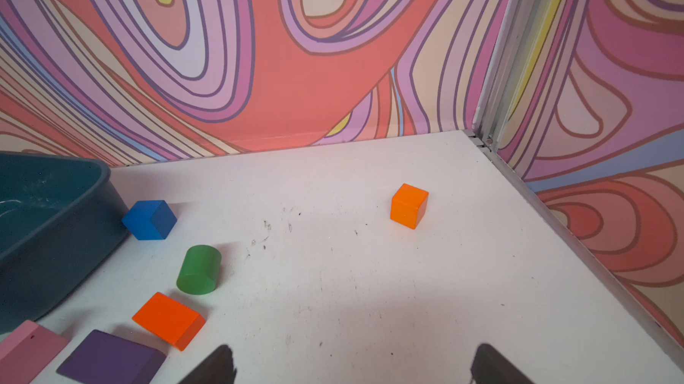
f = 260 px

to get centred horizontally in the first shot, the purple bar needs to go right.
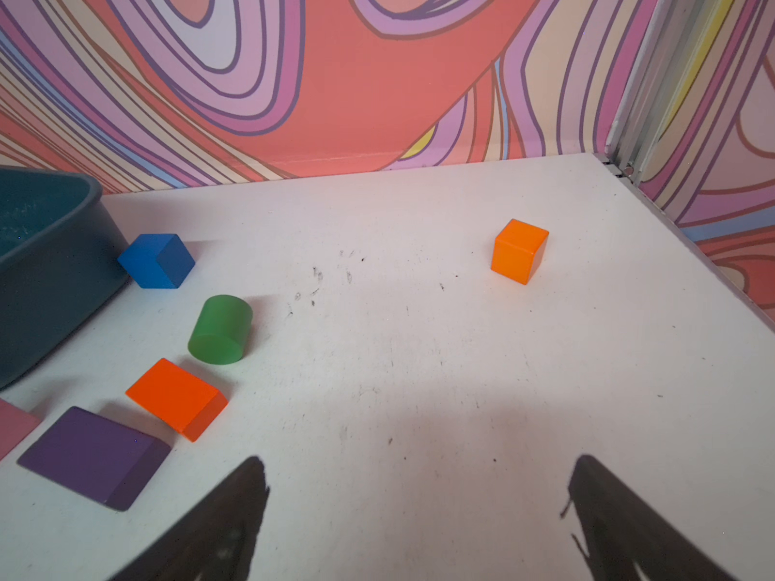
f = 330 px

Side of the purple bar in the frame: left.
